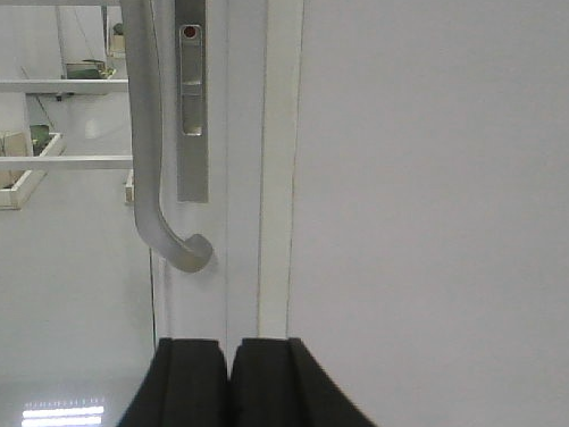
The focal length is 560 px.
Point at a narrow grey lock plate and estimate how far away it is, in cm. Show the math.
Position in the image: (199, 89)
Opposite edges: (177, 88), (205, 88)
Size in the image = 205 − 177 = 28 px
Real size ≈ 2.3 cm
Depth = focal length × real size ÷ size in the image = 560 × 2.3 ÷ 28 = 46.0 cm
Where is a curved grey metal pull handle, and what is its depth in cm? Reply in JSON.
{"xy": [189, 256], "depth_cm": 47.8}
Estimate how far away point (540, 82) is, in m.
0.488
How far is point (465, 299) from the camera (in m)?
0.565
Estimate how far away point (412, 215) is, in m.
0.522
